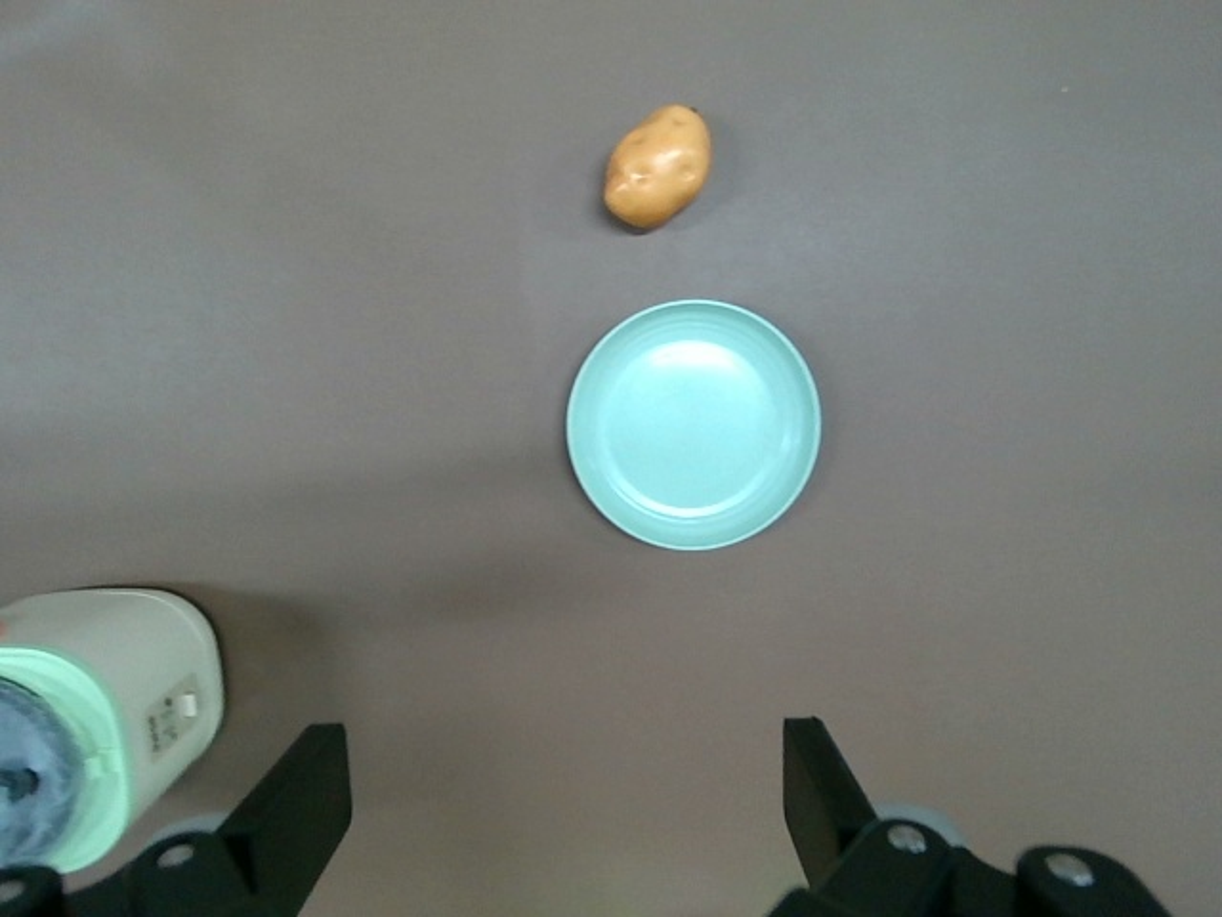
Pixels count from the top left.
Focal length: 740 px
[request] I'm wondering whether the pale green plate at x=692, y=426 is less wide than 10 inches. Reply YES or NO.
[reply] YES
[request] Teleop here, how wide is the potato at x=659, y=167 so I can set the jaws? [inches]
[reply] Approximately 4 inches
[request] Could you figure out which of the button at x=184, y=705 and the cooker at x=96, y=734 is farther away?
[reply] The button
[request] need distance the cooker at x=96, y=734 to the pale green plate at x=692, y=426
[inches]
[reply] Approximately 18 inches
